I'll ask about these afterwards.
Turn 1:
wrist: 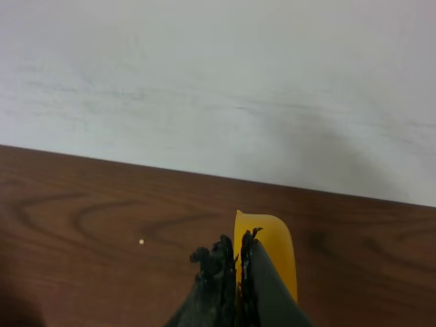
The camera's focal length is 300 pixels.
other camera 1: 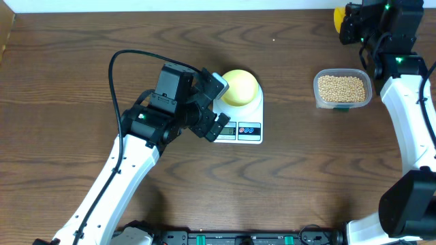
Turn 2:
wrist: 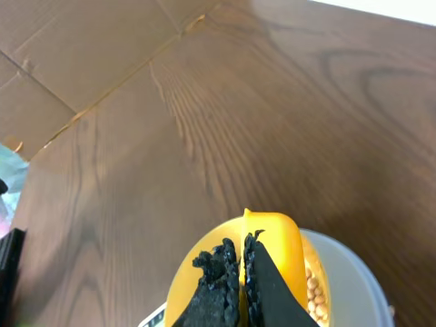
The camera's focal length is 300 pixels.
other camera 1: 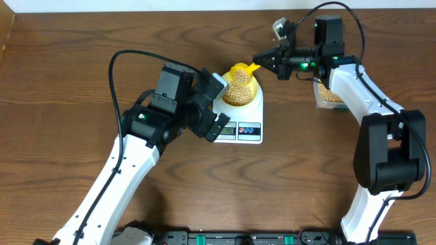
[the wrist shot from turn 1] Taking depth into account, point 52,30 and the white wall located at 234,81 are 20cm apart.
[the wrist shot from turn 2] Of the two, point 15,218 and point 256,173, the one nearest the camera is point 256,173.
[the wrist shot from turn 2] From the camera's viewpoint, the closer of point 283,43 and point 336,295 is point 336,295.
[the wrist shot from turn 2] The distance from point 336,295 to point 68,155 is 72cm.
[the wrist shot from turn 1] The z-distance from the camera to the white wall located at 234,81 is 32cm.
